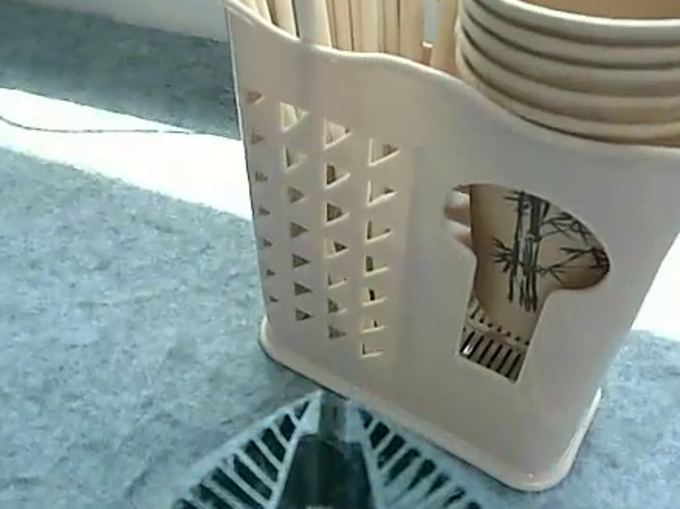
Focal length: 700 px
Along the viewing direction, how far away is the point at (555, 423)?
23.6 cm from the camera.
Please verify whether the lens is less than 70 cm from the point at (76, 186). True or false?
true
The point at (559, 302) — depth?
The camera is 19.7 cm from the point at (559, 302).
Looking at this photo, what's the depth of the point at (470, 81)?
It's 17.6 cm away.
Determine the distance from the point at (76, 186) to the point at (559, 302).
About 28.7 cm, straight-line.
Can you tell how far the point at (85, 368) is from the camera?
Maybe 30.1 cm.
